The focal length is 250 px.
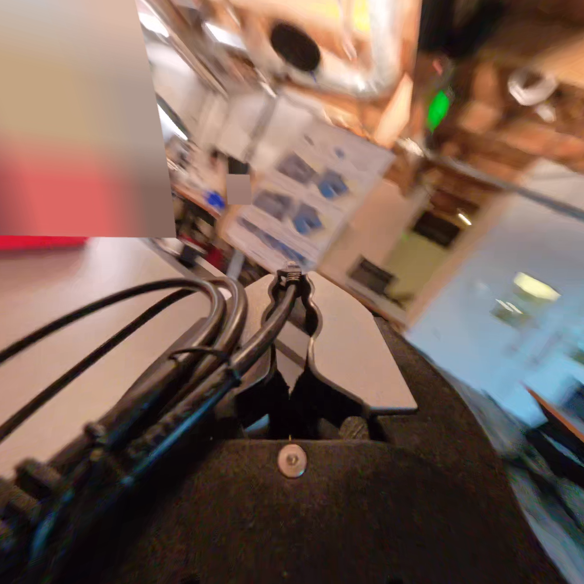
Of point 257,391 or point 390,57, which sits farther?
point 390,57

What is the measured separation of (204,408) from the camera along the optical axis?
63 millimetres

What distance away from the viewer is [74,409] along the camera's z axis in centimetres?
28.1

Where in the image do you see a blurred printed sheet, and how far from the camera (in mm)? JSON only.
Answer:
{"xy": [303, 196], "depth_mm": 682}

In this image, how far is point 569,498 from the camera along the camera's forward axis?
2308 mm

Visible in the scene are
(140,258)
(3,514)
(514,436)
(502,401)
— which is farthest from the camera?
(502,401)

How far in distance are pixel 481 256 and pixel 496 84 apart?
2271 millimetres

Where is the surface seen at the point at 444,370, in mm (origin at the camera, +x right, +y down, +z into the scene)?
(2675, 1384, 4296)

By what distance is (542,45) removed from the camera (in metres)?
2.113

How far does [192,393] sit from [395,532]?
0.172 ft

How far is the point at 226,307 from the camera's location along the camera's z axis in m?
0.101

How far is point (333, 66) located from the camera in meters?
3.002

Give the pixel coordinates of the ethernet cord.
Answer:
(137, 323)

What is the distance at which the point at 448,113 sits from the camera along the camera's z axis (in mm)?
3414

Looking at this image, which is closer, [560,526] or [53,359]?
[53,359]

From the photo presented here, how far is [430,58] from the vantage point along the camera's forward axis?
2.035 m

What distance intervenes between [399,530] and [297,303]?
1812 millimetres

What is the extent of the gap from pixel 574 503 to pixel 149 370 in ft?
13.070

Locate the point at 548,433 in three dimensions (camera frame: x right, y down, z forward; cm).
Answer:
(178.2, 98.2, 170.4)
